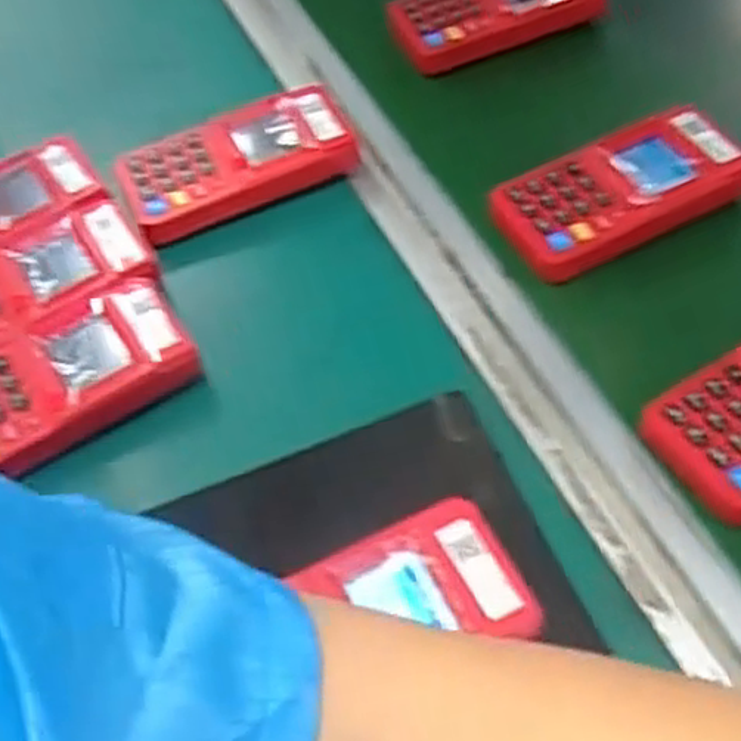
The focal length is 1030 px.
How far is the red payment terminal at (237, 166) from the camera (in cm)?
55.1
